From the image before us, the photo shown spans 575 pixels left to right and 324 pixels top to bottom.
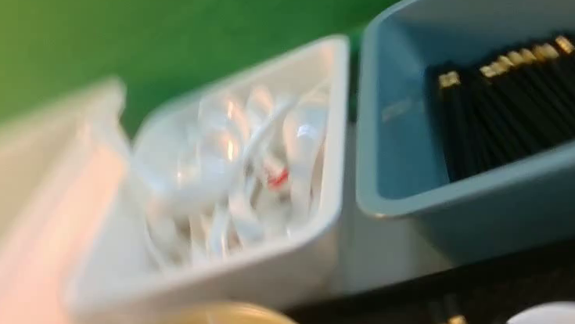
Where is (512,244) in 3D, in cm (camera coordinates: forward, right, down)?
(45.3, 14.1, 5.2)

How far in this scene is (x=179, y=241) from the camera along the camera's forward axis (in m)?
0.544

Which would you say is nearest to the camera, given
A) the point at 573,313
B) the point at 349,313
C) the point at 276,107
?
the point at 573,313

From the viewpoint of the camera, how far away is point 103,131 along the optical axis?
2.218ft

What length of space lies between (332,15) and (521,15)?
0.166m

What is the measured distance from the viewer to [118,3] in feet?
2.281

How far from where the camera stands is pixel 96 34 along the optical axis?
71.6 cm

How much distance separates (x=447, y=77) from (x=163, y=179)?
0.262 meters

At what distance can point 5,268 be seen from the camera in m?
0.500

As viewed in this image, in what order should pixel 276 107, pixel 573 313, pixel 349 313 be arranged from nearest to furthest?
1. pixel 573 313
2. pixel 349 313
3. pixel 276 107

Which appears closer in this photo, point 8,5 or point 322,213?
point 322,213

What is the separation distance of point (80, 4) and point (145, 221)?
0.252 meters

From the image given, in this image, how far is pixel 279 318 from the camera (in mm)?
386

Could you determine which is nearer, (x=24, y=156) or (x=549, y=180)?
(x=549, y=180)

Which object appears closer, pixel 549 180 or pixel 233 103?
pixel 549 180

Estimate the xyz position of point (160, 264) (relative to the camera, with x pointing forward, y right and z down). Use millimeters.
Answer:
(572, -104, 84)

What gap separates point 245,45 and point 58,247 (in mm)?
276

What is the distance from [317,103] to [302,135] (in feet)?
0.156

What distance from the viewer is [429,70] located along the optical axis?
658 millimetres

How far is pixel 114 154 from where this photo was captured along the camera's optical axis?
2.102 ft

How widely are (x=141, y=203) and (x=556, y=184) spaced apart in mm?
338

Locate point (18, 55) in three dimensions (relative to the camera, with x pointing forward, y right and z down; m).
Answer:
(0.742, -0.284, -0.113)

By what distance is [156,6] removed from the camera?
69.2cm
